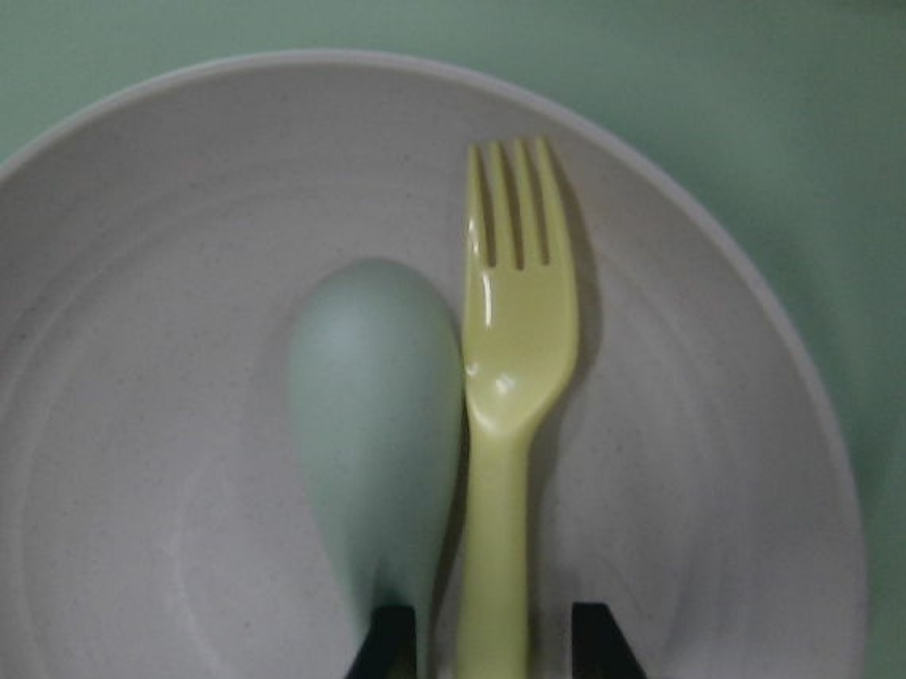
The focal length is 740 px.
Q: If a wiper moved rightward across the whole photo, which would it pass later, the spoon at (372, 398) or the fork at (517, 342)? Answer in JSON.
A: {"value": "the fork"}
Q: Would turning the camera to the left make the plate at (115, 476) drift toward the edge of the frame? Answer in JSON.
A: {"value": "no"}
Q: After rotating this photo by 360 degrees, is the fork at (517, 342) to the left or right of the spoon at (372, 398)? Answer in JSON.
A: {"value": "right"}
